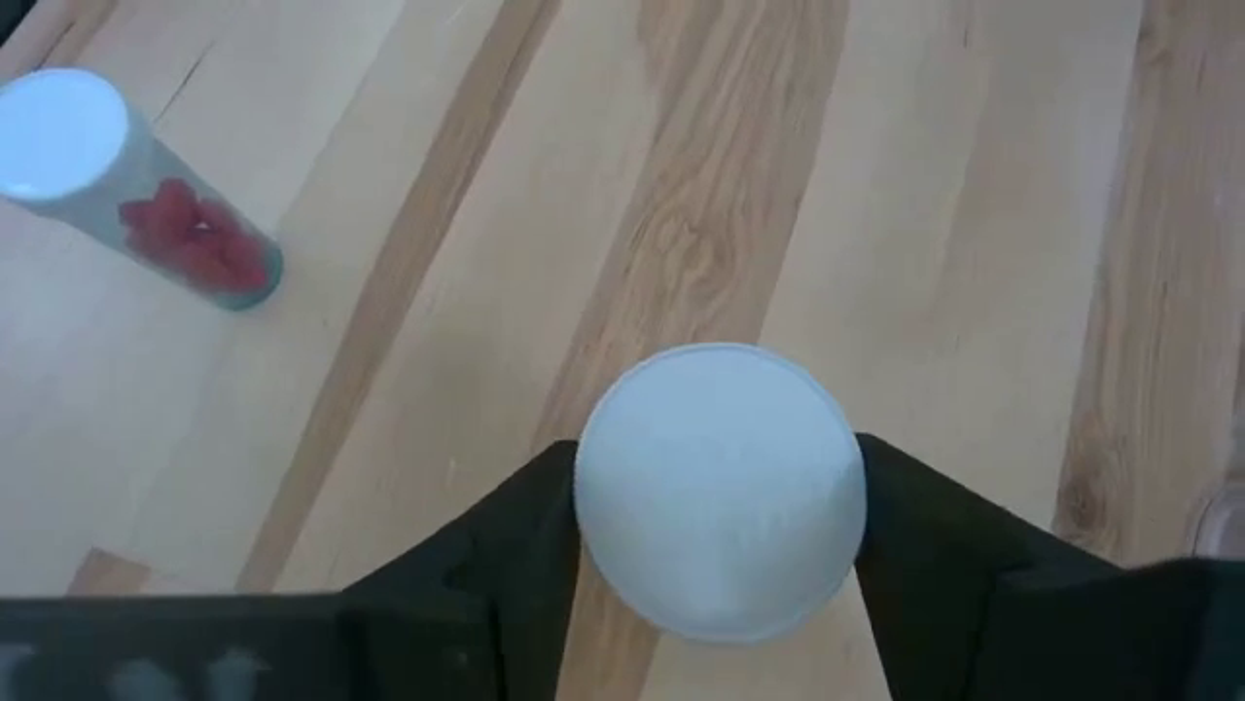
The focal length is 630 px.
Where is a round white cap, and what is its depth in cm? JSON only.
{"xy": [720, 464], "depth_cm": 9.3}
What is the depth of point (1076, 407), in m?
0.173
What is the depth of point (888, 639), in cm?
8.1
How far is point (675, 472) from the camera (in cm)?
9.4
